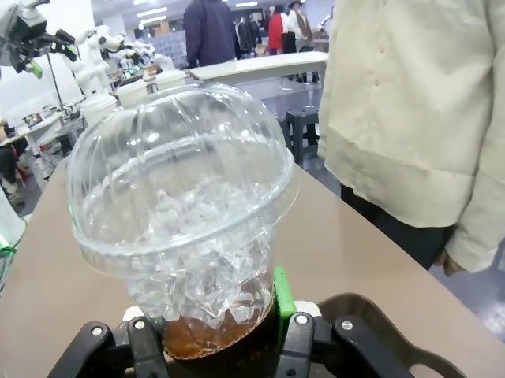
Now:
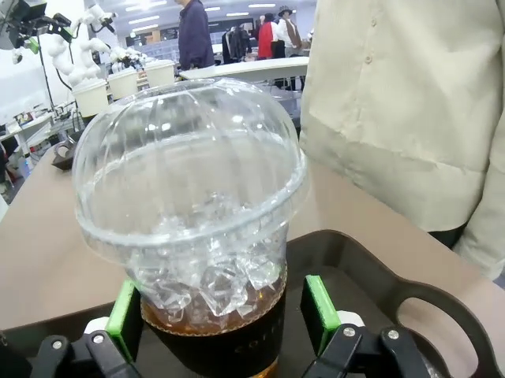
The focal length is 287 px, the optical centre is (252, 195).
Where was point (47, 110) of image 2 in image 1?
[56, 109]
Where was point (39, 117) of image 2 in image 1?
[49, 118]
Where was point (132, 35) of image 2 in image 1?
[141, 27]
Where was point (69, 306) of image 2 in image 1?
hidden
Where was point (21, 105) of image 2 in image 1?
[29, 106]
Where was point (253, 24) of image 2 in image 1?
[263, 14]
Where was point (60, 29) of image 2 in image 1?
[63, 47]
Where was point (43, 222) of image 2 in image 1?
[62, 257]
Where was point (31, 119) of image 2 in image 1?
[40, 120]
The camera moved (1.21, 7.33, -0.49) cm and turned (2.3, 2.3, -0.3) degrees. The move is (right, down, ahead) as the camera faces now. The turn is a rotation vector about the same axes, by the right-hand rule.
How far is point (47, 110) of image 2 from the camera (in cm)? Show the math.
In image 1: (56, 109)
Lens distortion: too large to triangulate
Estimated depth: about 203.7 cm
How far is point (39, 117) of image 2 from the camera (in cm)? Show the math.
In image 1: (49, 118)
Lens distortion: too large to triangulate
Estimated depth: about 191.4 cm
